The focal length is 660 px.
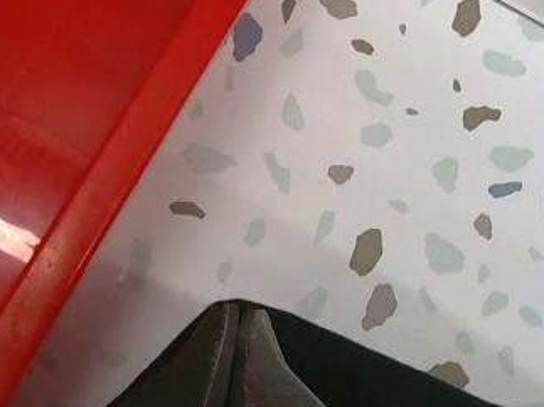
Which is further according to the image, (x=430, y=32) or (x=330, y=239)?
(x=430, y=32)

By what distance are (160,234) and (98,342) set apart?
0.05m

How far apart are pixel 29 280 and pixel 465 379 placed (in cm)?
18.0

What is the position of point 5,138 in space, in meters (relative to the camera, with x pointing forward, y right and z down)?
(0.248, -0.100, -0.024)

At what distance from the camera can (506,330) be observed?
0.27 metres

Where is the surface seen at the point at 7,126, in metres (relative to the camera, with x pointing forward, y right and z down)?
(0.249, -0.100, -0.029)

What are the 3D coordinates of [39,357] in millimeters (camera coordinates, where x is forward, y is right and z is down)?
(240, -85, 57)

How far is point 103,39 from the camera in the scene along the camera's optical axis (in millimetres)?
261

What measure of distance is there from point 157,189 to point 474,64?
151 mm

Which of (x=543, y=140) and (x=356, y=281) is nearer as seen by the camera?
(x=356, y=281)

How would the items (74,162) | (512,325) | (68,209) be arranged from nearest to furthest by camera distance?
(68,209) → (74,162) → (512,325)

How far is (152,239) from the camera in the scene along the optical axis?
0.837 feet

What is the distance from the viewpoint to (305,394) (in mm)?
93

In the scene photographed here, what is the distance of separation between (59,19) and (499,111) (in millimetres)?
190

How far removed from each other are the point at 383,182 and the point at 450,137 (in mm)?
38

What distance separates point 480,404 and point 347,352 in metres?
0.06

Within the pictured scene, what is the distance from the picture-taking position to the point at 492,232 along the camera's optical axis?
0.28m

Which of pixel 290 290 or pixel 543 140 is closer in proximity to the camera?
pixel 290 290

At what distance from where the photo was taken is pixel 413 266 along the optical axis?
0.891ft

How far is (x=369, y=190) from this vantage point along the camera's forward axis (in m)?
0.27

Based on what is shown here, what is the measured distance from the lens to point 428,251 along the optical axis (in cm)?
27.4

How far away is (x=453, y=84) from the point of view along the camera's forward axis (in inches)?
11.44

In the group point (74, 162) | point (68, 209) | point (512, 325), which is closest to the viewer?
point (68, 209)
